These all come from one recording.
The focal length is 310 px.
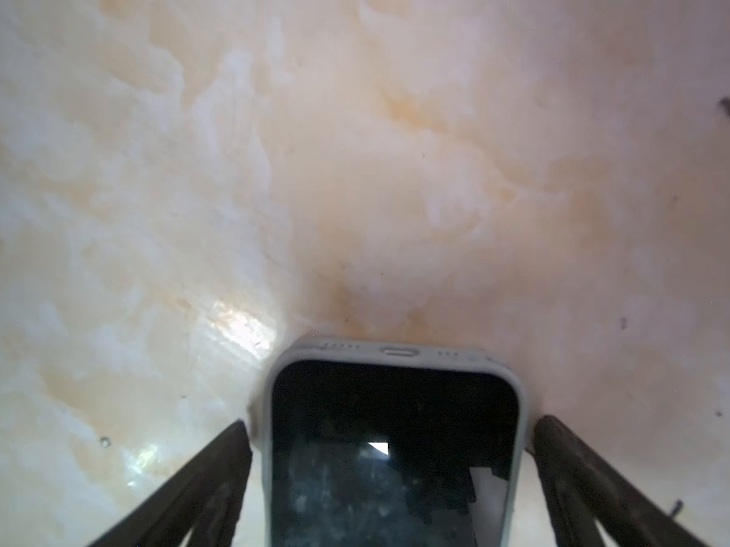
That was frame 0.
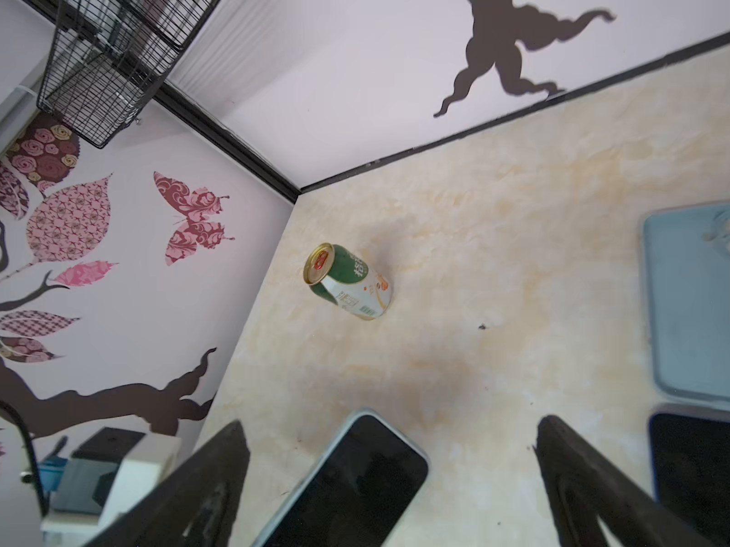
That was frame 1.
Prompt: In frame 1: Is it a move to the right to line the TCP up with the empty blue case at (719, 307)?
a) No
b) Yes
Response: b

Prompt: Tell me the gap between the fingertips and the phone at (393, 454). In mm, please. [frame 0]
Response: 5mm

